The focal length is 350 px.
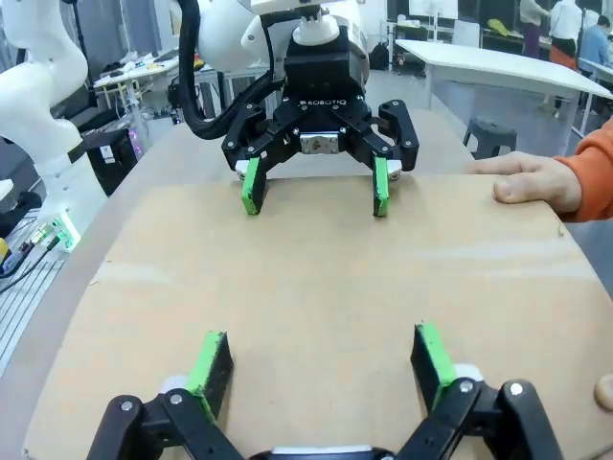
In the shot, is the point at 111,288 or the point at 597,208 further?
the point at 597,208

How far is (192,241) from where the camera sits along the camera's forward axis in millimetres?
229

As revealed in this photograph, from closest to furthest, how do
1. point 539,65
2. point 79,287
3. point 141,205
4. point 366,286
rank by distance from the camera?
1. point 366,286
2. point 141,205
3. point 79,287
4. point 539,65

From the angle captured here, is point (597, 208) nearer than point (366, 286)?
No

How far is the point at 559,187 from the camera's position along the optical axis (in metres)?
0.235

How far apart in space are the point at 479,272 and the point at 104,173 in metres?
2.063

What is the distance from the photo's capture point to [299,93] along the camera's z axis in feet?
0.897

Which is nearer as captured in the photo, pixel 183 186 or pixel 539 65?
pixel 183 186

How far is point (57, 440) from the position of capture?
0.108m

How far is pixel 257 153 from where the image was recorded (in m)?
0.255

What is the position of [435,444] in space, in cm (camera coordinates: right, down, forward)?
(3.3, 5.3, 7.5)

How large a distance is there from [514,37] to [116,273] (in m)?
5.860

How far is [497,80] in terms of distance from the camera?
1153mm

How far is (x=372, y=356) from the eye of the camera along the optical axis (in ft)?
0.465

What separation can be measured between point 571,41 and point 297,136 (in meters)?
4.505

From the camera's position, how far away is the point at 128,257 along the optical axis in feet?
0.694

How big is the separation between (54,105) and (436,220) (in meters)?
0.652

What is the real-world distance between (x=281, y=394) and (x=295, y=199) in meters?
0.161

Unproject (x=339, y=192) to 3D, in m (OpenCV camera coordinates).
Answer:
(0.025, -0.036, 0.266)

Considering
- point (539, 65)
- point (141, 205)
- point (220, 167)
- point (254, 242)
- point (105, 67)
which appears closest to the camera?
point (254, 242)

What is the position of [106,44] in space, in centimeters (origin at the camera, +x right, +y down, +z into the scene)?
(-258.8, -249.6, 344.7)

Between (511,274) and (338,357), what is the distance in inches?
4.90

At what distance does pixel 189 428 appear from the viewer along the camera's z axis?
0.088m
